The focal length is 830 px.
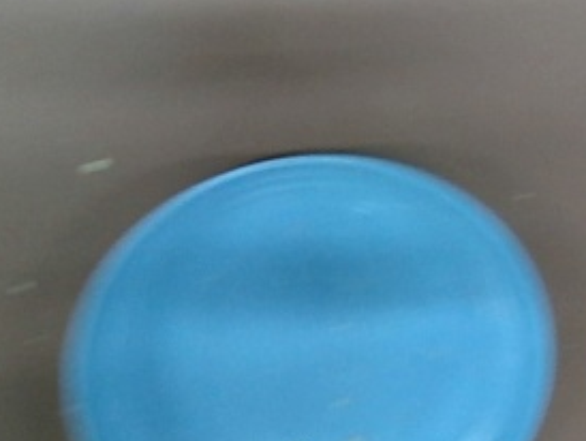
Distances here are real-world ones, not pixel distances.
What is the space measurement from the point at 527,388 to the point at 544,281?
4.9 centimetres

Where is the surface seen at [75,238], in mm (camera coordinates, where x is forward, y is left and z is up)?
(352, 88, -7)

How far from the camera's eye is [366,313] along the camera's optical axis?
36.3cm

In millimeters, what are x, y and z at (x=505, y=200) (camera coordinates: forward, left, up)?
(356, -94, 9)

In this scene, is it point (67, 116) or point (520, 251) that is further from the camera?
point (520, 251)

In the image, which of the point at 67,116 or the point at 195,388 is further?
the point at 195,388

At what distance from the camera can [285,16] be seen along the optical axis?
325mm

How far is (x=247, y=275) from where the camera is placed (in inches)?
13.93

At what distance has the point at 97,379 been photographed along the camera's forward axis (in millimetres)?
353

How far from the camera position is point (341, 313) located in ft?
1.189

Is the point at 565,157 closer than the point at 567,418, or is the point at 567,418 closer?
the point at 565,157

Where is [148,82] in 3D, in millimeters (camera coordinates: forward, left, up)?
(331, 55, 54)

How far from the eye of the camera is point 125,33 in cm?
32.5

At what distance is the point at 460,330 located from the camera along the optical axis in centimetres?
36.6

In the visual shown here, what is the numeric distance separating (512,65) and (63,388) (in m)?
0.238

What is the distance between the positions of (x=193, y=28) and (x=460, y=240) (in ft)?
0.455

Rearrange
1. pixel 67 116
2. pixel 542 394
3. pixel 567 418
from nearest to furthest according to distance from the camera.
pixel 67 116 < pixel 542 394 < pixel 567 418

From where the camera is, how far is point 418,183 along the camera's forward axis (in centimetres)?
33.0

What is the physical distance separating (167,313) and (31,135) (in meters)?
0.090

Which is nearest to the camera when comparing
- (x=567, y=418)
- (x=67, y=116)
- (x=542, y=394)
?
(x=67, y=116)

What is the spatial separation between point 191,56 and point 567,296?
199 mm

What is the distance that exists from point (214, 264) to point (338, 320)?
0.060m

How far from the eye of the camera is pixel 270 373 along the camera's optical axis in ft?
1.216
